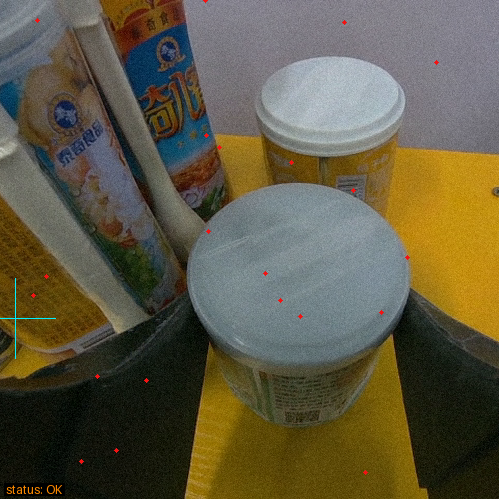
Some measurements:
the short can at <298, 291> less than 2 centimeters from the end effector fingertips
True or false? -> False
